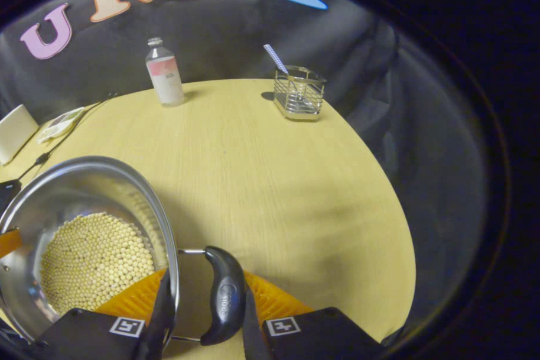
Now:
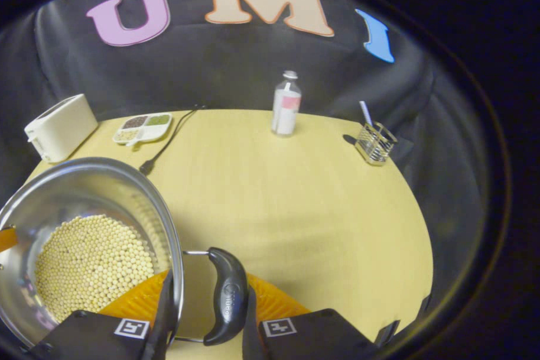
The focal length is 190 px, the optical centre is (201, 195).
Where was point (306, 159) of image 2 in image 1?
[181, 125]
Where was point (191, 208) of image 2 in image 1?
hidden
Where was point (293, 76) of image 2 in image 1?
[157, 41]
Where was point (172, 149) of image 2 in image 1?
[68, 141]
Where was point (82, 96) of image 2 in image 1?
[21, 106]
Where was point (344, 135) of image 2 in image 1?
[264, 93]
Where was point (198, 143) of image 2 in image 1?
[88, 130]
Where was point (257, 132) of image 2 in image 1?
[145, 109]
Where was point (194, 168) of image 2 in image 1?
[71, 154]
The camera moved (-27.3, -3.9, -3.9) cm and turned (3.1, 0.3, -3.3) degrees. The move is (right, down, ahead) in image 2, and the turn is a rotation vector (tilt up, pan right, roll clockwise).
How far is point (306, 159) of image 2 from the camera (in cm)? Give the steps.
Same point in image 1: (181, 125)
Lens distortion: too large to triangulate
Depth ≈ 38.4 cm
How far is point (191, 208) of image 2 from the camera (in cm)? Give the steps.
Same point in image 1: hidden, so can't triangulate
Depth ≈ 32.2 cm
